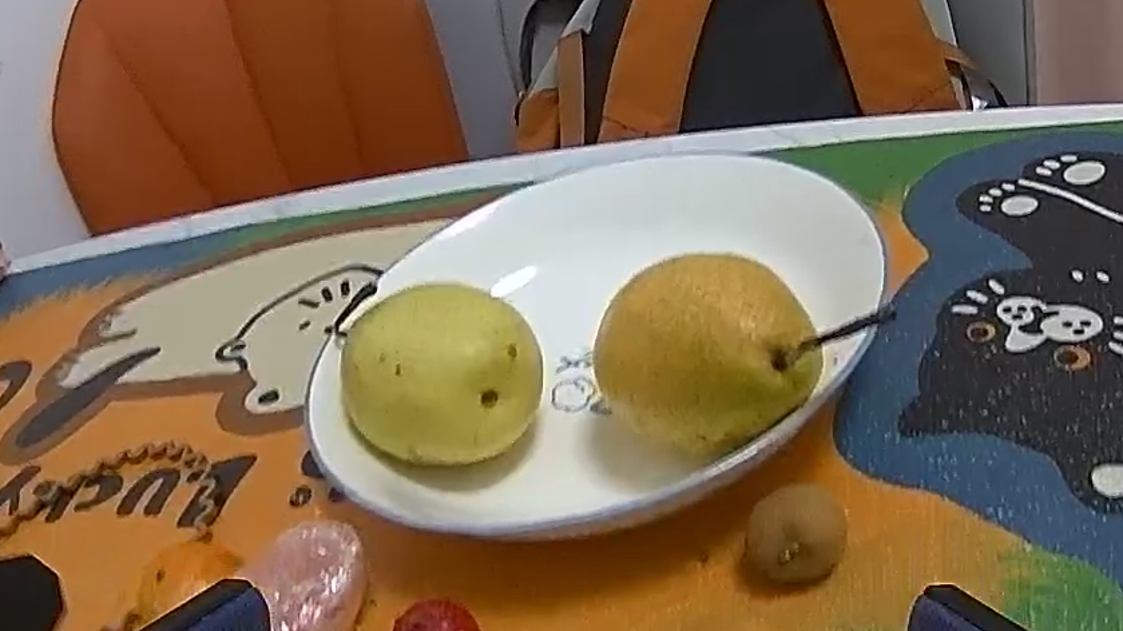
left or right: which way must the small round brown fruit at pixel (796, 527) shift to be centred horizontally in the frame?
Left.
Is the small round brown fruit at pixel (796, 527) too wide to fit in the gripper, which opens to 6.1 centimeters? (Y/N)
N.
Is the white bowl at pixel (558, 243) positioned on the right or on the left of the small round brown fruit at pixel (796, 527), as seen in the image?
Left.
